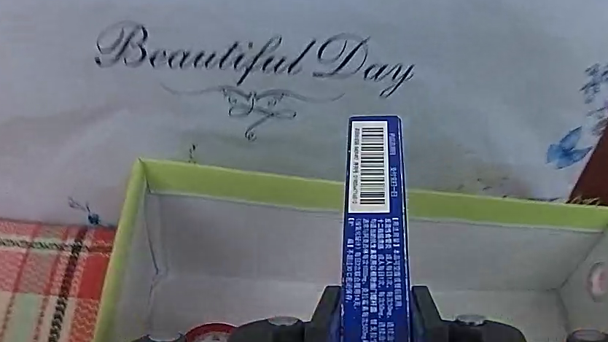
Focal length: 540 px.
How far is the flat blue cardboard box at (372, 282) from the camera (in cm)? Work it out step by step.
Real span ≈ 1.7 cm
Edge pixels: (340, 282), (410, 282)
Apparent span = 410 − 340 = 70 px
Distance = focal length × real span ÷ apparent span = 540 × 1.7 ÷ 70 = 13.1 cm
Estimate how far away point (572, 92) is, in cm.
32.8
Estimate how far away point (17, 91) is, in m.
0.250
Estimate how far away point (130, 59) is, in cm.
25.6
